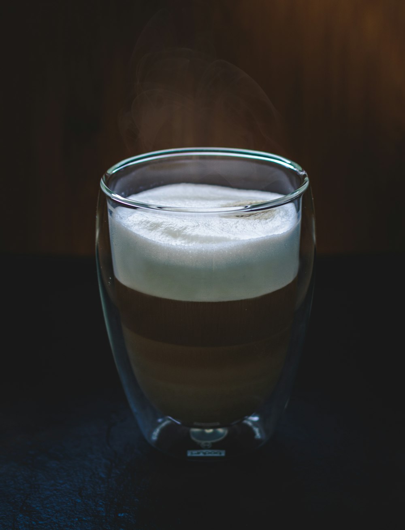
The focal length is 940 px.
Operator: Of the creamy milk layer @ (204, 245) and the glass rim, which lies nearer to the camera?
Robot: The creamy milk layer.
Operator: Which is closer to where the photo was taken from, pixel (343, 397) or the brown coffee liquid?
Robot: The brown coffee liquid.
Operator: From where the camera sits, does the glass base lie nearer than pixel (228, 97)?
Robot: Yes.
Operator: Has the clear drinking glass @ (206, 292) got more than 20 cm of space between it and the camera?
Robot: Yes.
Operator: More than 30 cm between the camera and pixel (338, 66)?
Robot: Yes.
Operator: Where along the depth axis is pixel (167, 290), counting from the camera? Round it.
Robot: About 35 cm.
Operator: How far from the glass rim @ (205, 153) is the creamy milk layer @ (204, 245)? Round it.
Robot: About 7 cm.
